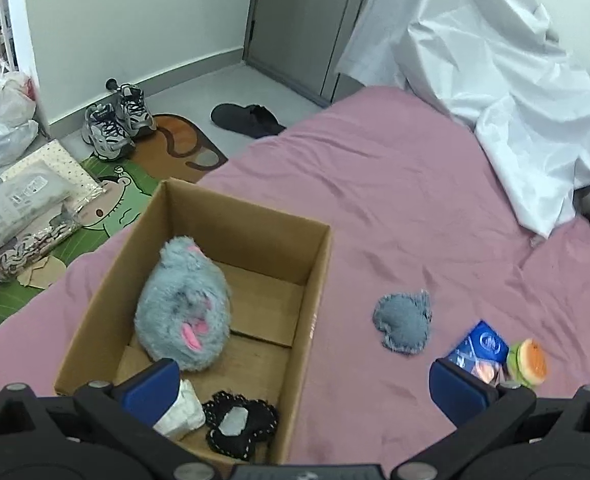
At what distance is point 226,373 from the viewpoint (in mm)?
316

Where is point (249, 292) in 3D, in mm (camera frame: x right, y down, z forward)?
(-44, 51, 366)

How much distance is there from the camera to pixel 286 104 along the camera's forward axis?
4.737 ft

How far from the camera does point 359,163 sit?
51.9 centimetres

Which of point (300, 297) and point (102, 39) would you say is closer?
point (300, 297)

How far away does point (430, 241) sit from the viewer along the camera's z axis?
0.451m

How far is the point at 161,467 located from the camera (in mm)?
58

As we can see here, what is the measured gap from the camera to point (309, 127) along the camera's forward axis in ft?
1.822

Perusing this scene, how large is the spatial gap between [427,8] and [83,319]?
0.748m

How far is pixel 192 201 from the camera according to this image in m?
0.329

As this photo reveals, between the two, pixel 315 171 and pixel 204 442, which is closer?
pixel 204 442

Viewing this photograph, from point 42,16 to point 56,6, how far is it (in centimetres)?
5.1

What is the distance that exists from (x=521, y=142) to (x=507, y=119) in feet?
0.177

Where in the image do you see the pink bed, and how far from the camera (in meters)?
(413,195), 0.498 meters

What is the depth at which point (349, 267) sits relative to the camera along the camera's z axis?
0.406 meters

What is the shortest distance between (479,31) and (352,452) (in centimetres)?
84.5

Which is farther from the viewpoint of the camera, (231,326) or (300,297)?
(300,297)

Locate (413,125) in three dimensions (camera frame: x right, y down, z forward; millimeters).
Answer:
(201, -199, 612)
